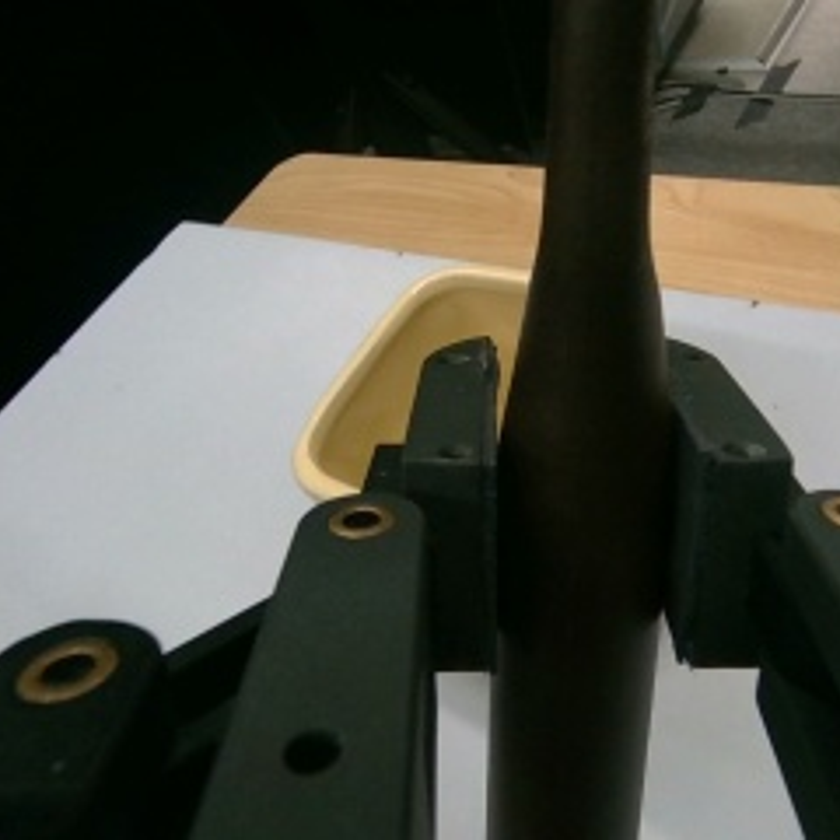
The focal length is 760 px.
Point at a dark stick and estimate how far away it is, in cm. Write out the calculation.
Pixel: (586, 439)
Edges: (509, 417), (667, 423)
Span in the image = √((667 - 509)² + (423 - 417)²) = 158 px
True span ≈ 1.7 cm
Depth = focal length × true span / span in the image = 760 × 1.7 / 158 = 8.2 cm
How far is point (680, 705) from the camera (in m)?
0.240
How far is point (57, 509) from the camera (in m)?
0.387
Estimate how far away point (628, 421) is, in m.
0.082
